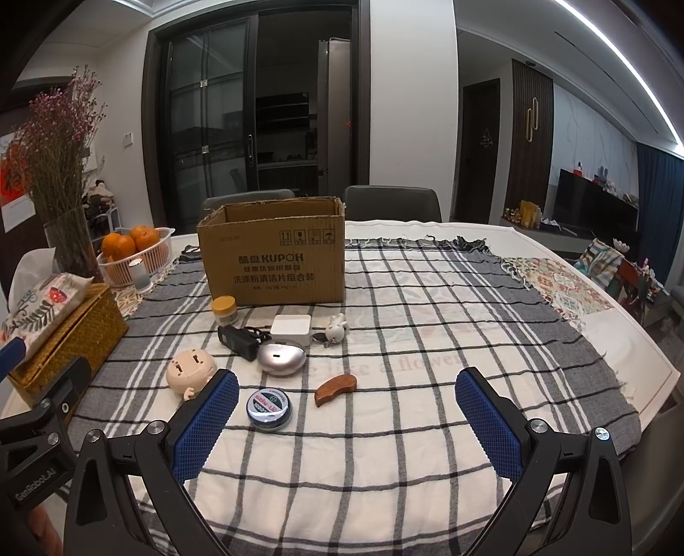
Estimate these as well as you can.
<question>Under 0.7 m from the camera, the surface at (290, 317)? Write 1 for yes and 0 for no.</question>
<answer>1</answer>
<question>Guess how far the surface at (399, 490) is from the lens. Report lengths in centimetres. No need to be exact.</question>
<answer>roughly 19 cm</answer>
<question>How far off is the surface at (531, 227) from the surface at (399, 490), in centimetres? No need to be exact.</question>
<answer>roughly 291 cm</answer>
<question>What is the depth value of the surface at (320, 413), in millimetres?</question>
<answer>roughly 264 mm</answer>
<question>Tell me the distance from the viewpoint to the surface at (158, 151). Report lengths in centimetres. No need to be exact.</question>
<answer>roughly 130 cm</answer>
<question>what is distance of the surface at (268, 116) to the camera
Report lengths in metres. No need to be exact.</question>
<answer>roughly 2.90 m</answer>
